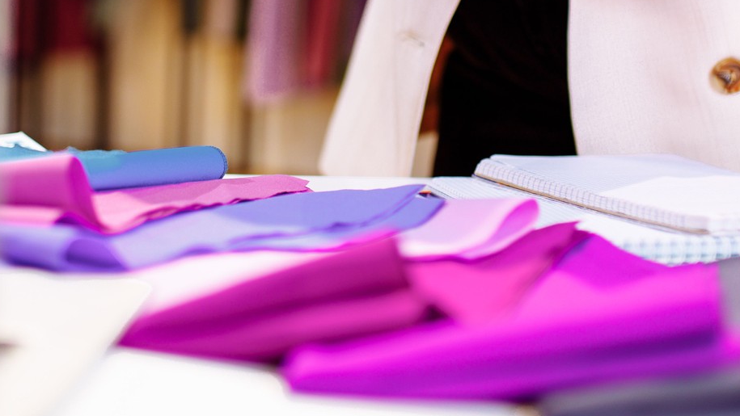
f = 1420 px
[request] I need the actual distance from the spiral notebook near (687,193) to the pink fabric swatch near (289,307), not the on-screen one. I need it in millimetres. Leave out the unit.
[reply] 310
[request] The pink fabric swatch near (289,307) or the spiral notebook near (687,193): which one is nearer the camera?
[reply] pink fabric swatch
